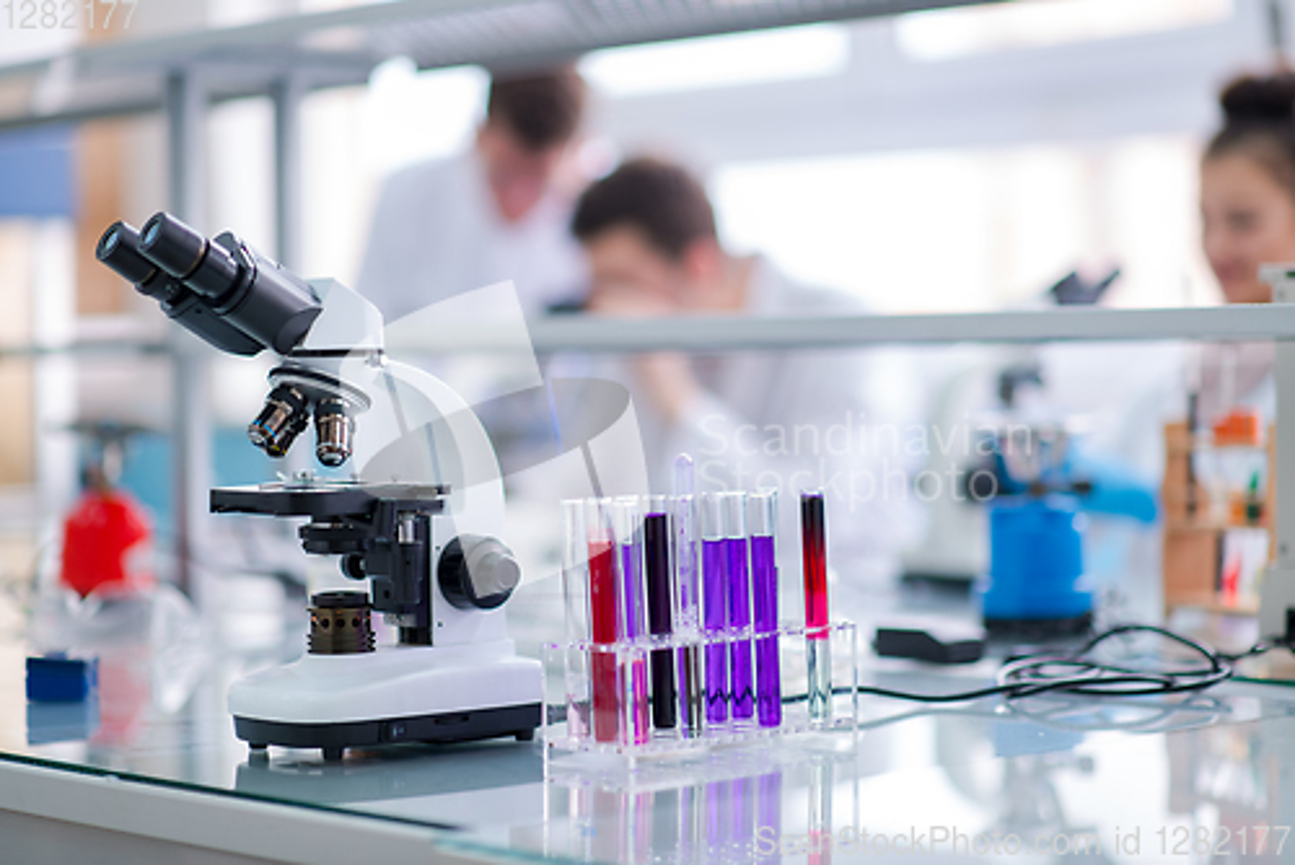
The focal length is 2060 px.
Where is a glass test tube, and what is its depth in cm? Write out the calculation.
Pixel: (633, 609)
Edge pixels: (625, 498), (641, 744)
Size in the image = sqrt((641 - 625)^2 + (744 - 498)^2) = 247 px
Actual size: about 15.2 cm
Depth = focal length * actual size / size in the image = 2060 * 15.2 / 247 = 126.8 cm
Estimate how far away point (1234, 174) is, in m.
2.580
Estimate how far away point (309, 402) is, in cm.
132.8
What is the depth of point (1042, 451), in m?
1.749
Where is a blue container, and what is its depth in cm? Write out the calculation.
Pixel: (1037, 563)
Edge pixels: (1034, 620), (1039, 501)
Size in the image = sqrt((1039 - 1034)^2 + (620 - 501)^2) = 119 px
Actual size: about 10.0 cm
Depth = focal length * actual size / size in the image = 2060 * 10.0 / 119 = 173.1 cm
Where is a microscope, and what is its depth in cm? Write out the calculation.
Pixel: (361, 514)
Edge pixels: (231, 234), (459, 736)
Size in the image = sqrt((459 - 231)^2 + (736 - 234)^2) = 551 px
Actual size: about 35.4 cm
Depth = focal length * actual size / size in the image = 2060 * 35.4 / 551 = 132.3 cm
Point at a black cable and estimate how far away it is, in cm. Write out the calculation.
Pixel: (1096, 672)
Edge pixels: (791, 697), (1288, 646)
Size in the image = sqrt((1288 - 791)^2 + (697 - 646)^2) = 500 px
Actual size: about 36.3 cm
Depth = focal length * actual size / size in the image = 2060 * 36.3 / 500 = 149.6 cm
